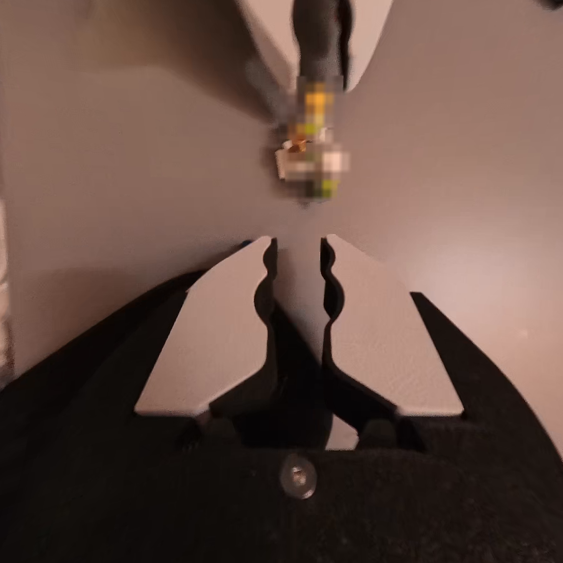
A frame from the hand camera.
Pick the nearer of point (311, 431) and point (195, 34).
Answer: point (311, 431)
Which sits further from the lens, point (221, 356) or point (12, 259)?
Answer: point (12, 259)
Check if point (227, 10) is closer to camera than point (328, 381).
Answer: no
Distance of point (195, 34) relative to point (7, 501)? [inches]
Answer: 10.5
For this image, determine the depth of point (7, 501). [inches]
Answer: 6.3
Can you measure point (311, 431) to point (227, 10)? [inches]
Answer: 9.9
